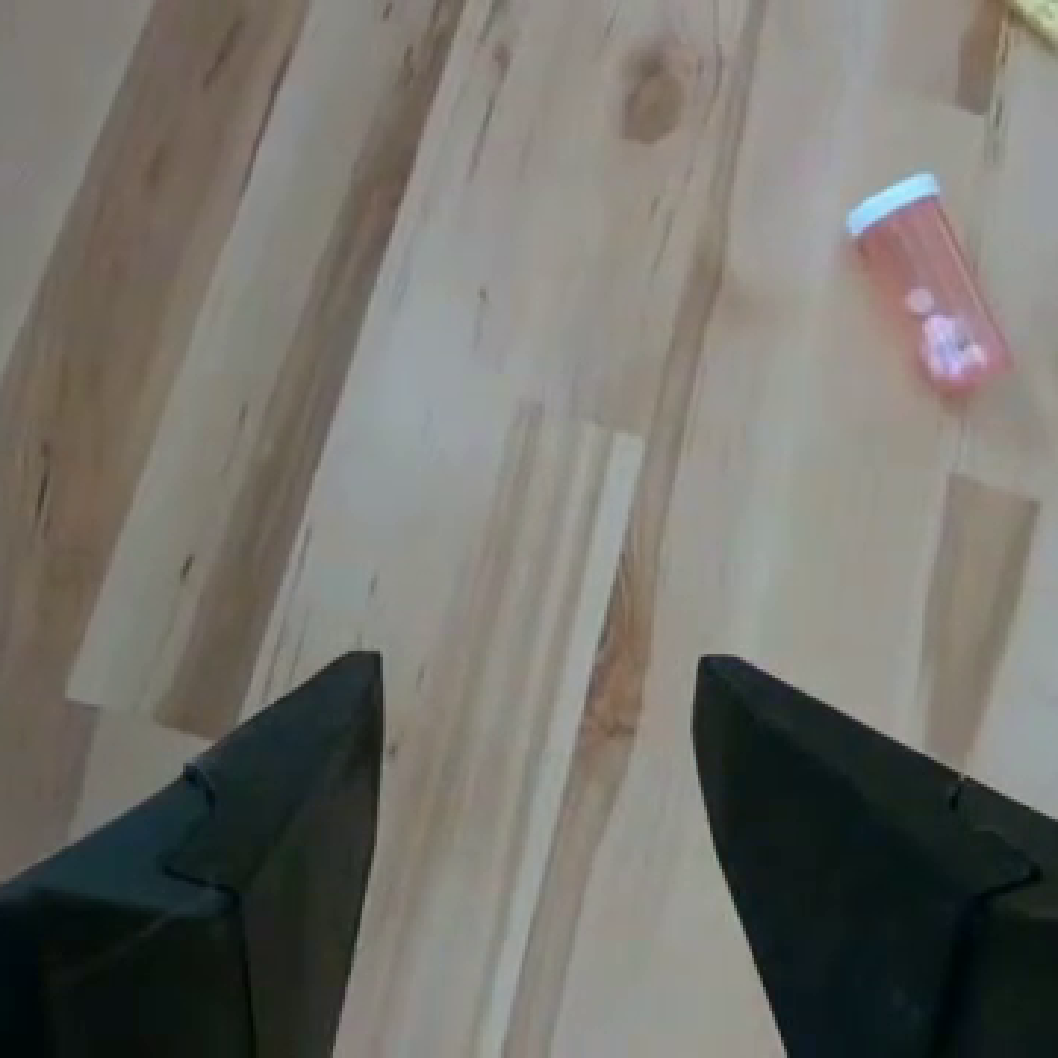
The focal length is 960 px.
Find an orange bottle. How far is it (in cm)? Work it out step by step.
Pixel: (906, 237)
Edges: (885, 190), (982, 385)
Size in pixels = sqrt((982 - 885)**2 + (385 - 190)**2) = 218 px
Physical size ~ 7.0 cm
Distance from the camera = focal length * physical size / size in pixels = 960 * 7.0 / 218 = 30.8 cm
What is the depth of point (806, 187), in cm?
30.7
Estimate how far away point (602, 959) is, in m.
0.260
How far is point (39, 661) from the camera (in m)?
0.253
